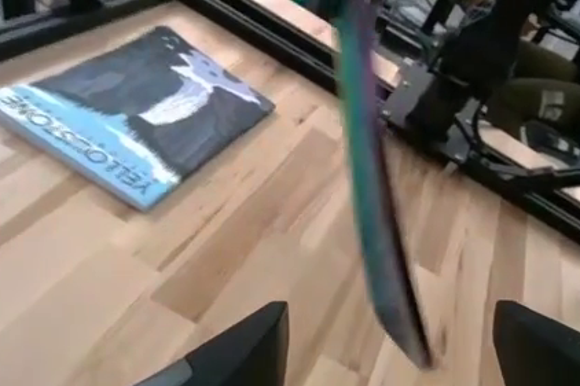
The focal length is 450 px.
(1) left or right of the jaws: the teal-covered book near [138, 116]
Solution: left
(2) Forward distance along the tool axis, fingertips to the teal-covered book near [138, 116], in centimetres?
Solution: 33 cm
